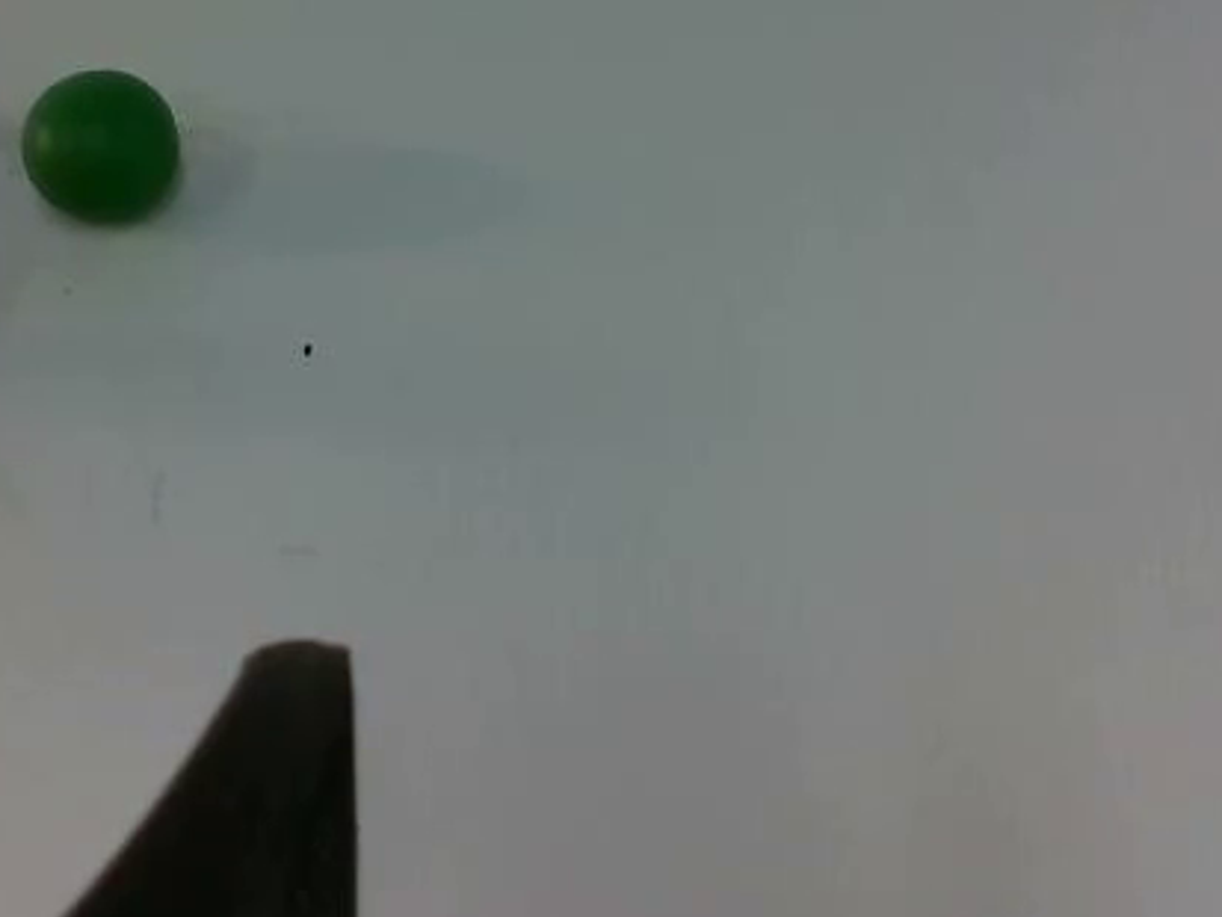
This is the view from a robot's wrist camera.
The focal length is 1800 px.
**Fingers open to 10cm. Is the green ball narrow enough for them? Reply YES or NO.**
YES

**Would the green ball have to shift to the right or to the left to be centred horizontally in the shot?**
right

